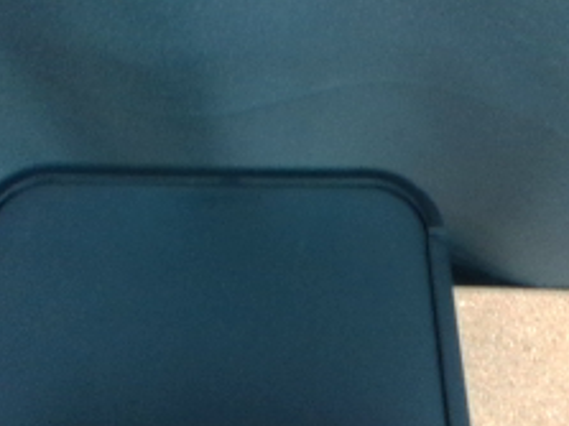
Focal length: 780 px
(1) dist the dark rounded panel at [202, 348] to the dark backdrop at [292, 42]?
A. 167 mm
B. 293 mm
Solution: A
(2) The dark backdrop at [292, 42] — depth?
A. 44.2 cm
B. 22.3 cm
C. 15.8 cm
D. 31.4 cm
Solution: D
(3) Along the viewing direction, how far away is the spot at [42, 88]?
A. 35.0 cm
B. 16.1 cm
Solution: A
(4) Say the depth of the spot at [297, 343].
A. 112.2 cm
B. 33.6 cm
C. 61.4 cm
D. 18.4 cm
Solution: D
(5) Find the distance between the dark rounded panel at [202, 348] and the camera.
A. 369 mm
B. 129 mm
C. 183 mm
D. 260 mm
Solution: C
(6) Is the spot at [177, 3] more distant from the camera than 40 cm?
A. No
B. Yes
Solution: A
